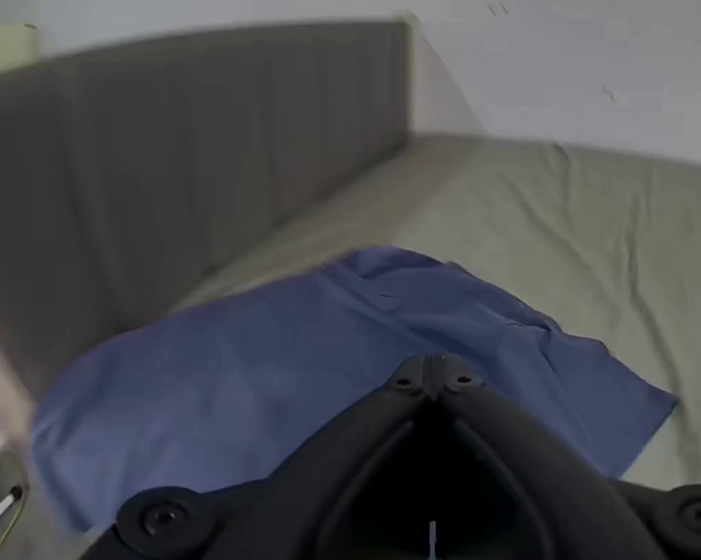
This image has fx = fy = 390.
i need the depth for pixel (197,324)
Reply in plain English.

The z-distance from the camera to pixel (197,324) is 445 millimeters.

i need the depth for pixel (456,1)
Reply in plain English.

The z-distance from the camera to pixel (456,1) is 889 millimeters.

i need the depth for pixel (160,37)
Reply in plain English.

The z-distance from the camera to pixel (160,37) is 403 millimeters.

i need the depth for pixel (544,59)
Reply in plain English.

The z-distance from the camera to pixel (544,59) is 864 millimeters.

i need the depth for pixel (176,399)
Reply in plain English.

The z-distance from the camera to pixel (176,399) is 357 millimeters.

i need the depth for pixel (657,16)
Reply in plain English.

The z-distance from the camera to pixel (657,16) is 629 millimeters.

